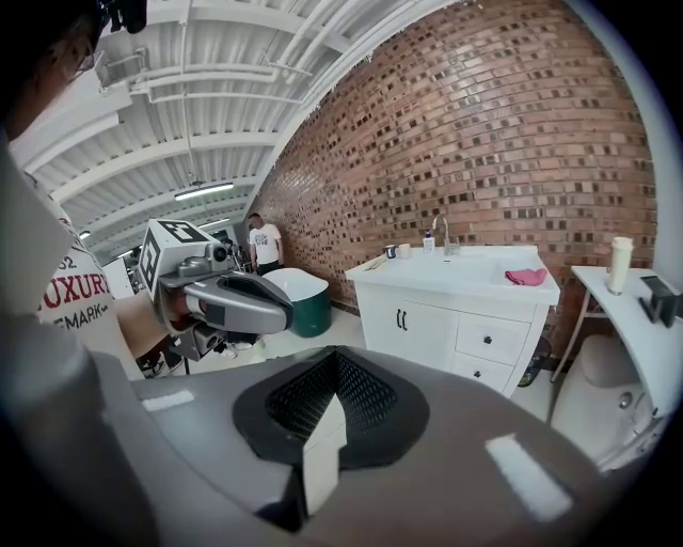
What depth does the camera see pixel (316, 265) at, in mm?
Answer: 2392 mm
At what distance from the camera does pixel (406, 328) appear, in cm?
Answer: 86.7 cm
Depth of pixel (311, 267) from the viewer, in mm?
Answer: 2522 mm
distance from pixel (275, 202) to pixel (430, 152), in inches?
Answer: 112.1 in
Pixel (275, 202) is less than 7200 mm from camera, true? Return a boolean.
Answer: true
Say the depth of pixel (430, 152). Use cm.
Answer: 95.2 cm
